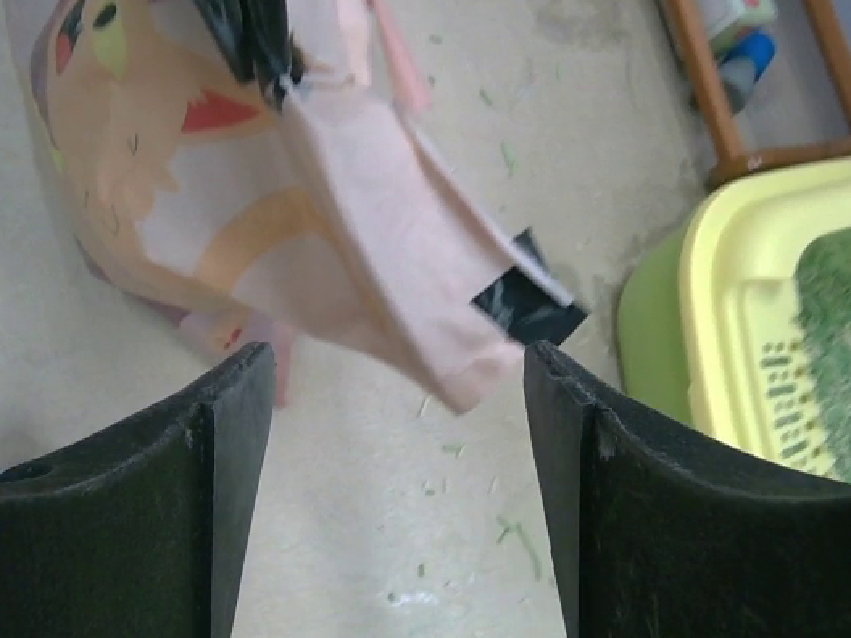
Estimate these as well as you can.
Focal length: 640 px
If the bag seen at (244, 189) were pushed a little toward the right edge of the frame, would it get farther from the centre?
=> No
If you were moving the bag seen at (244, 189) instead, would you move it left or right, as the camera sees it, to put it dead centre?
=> Right
